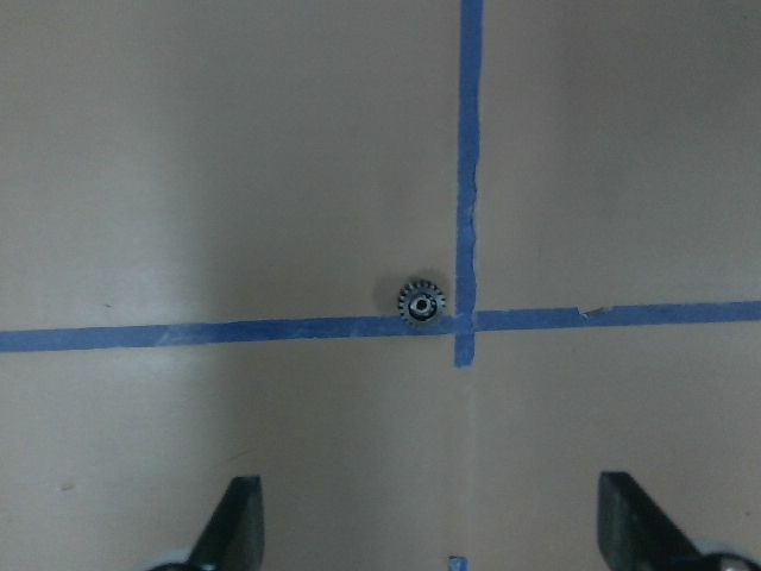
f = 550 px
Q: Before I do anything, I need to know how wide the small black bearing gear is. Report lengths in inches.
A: 0.8 inches.
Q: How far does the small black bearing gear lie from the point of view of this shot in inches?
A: 10.1 inches.
